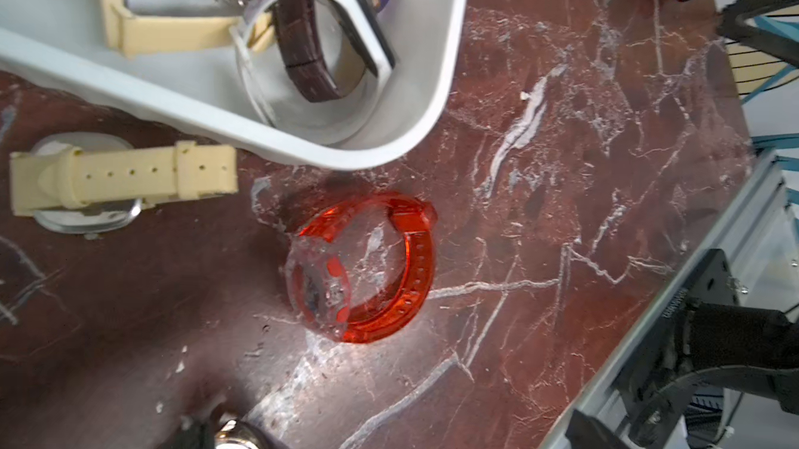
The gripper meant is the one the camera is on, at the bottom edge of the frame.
sideways offset of the cream watch at pixel <122, 179> from fingertips (cm; positive means right) ... -8
wrist-cam vertical offset from the gripper's centerline to the cream watch at pixel <122, 179> (cm; count up as positive) ... +4
jaw tips to the cream watch at pixel <122, 179> forward along the tool axis (cm) ... 5
